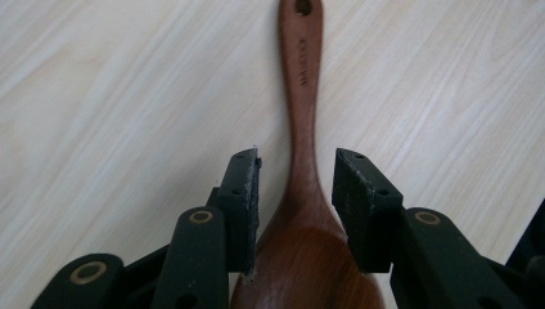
Q1. Pixel 32,49 vs pixel 402,241, which is nearer the lens?
A1. Pixel 402,241.

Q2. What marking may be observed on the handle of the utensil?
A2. Small dark lettering

Q3. the depth at pixel 81,249, in centimeters? Roughly is fine.
A3. ~14 cm.

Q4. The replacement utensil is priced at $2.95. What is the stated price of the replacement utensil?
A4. The stated price of the replacement utensil is $2.95.

Q5. What depth would a depth sensor at the camera report for the wooden spoon near 302,148, in centimeters? Roughly is fine.
A5. ~14 cm.

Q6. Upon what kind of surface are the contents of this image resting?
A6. A pale wood-grain surface

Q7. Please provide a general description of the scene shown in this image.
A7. A reddish-brown wooden utensil with a long handle lies on a pale wood-grain surface. Two black gripper fingers are positioned on either side of it, near the point where the handle widens.

